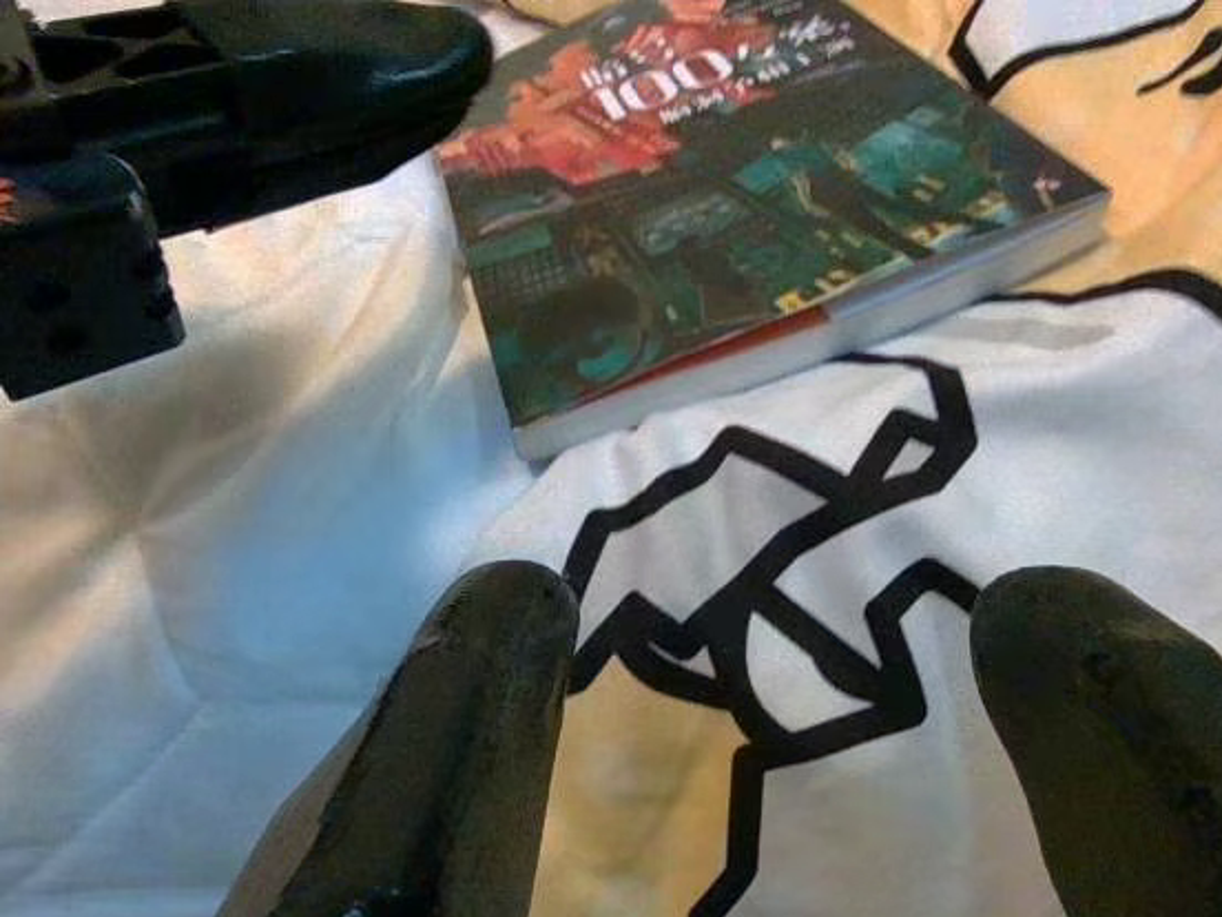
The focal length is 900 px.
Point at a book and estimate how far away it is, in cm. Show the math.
Location: (711, 198)
Opposite edges: (467, 269), (972, 96)
Size in pixels = √((972 − 467)² + (269 − 96)²) = 534 px
True size ≈ 13.8 cm
Depth = focal length × true size ÷ size in pixels = 900 × 13.8 ÷ 534 = 23.3 cm
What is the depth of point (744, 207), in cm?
22.4
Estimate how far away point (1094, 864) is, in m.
0.08
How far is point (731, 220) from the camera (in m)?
0.22
